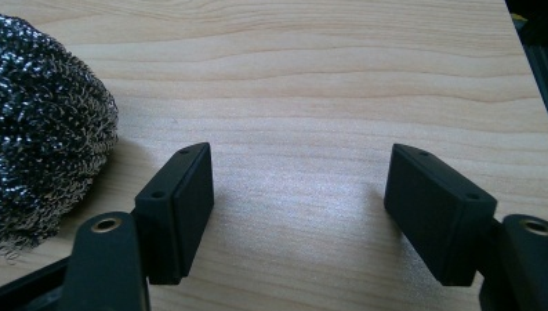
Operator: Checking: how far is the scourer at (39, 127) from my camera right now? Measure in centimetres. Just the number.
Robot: 7.4
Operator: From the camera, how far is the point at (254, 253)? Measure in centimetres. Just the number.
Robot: 9.9
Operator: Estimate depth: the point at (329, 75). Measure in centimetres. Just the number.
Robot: 13.7
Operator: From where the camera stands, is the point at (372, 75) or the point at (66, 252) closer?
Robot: point at (66, 252)
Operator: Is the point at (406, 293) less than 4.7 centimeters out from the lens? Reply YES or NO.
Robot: NO.
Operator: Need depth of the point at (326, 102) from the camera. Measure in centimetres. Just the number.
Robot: 12.9
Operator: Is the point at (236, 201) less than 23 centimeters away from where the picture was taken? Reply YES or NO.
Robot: YES.
